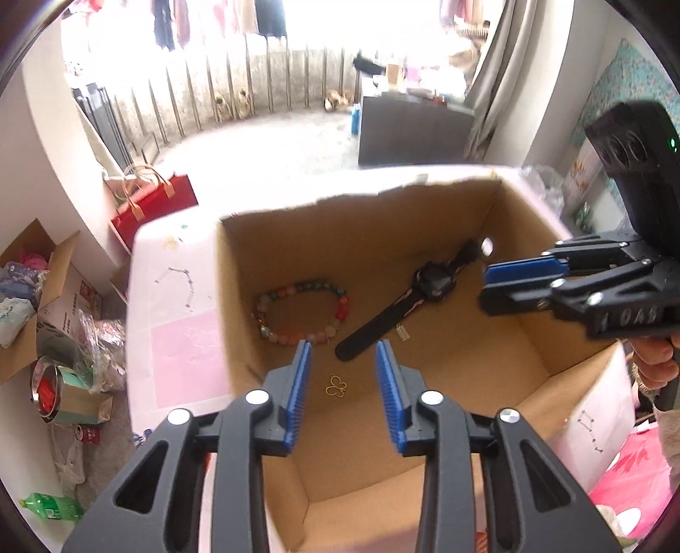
Q: Tell me the distance between the camera and the dark cabinet.
A: 40.8 inches
Q: Do you have the gold butterfly charm in sight? Reply YES or NO.
A: YES
